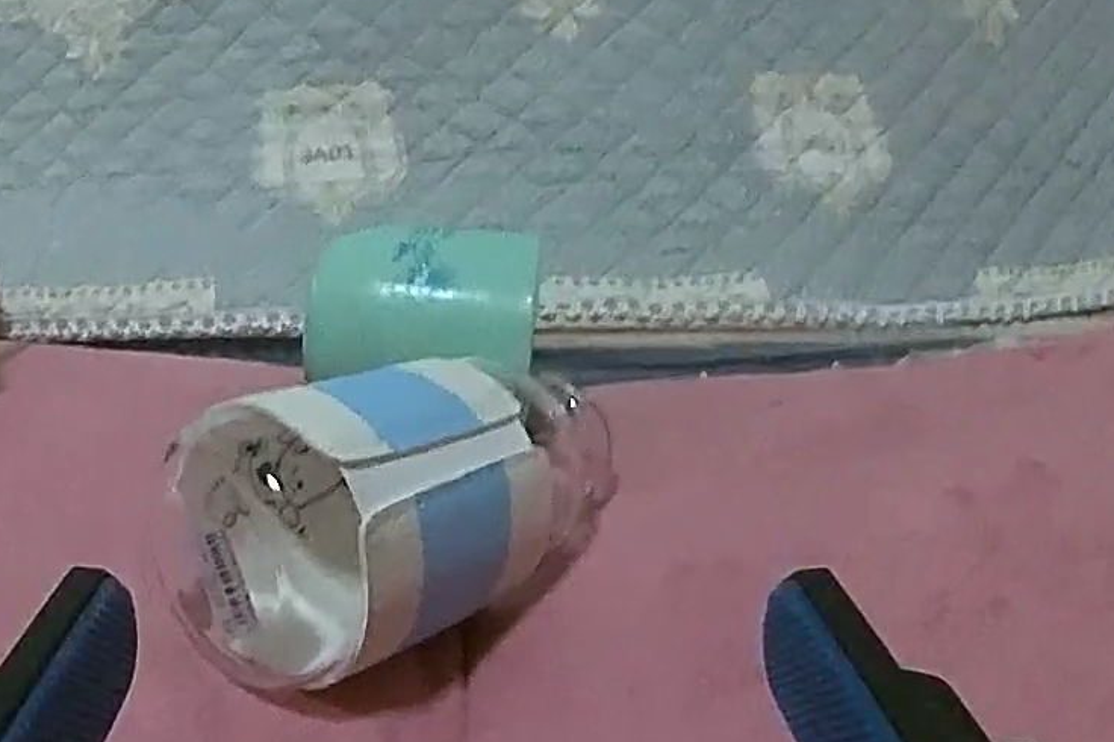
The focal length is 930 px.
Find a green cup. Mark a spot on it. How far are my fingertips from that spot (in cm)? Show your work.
Where the fingertips would meet: at (459, 582), depth ≈ 12.9 cm
Green cup: at (389, 293), depth ≈ 34.8 cm
Ahead = object depth − fingertip depth = 34.8 − 12.9 = 21.9 cm
Right of the fingertips ≈ -2.4 cm
Down from the fingertips ≈ -4.9 cm
Total distance = √(ahead² + right² + down²) = √(21.9² + (-2.4)² + (-4.9)²) = 22.6 cm
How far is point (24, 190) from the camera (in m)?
0.533
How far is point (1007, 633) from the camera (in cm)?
21.0
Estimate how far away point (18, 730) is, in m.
0.076
